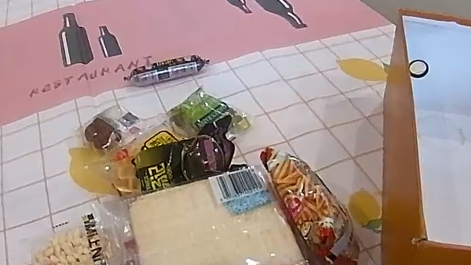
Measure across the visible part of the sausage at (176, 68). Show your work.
Physical size ≈ 10.0 cm
Edge pixels: (128, 80), (208, 61)
Size in the image = √((208 - 128)² + (80 - 61)²) = 82 px
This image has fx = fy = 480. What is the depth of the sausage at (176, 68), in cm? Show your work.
Distance = focal length · physical size / size in the image = 480 · 10.0 / 82 = 58.5 cm
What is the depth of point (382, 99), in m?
0.541
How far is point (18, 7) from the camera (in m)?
0.779
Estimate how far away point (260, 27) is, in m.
0.669
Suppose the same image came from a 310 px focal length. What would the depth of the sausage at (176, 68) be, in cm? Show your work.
Distance = focal length · physical size / size in the image = 310 · 10.0 / 82 = 37.8 cm
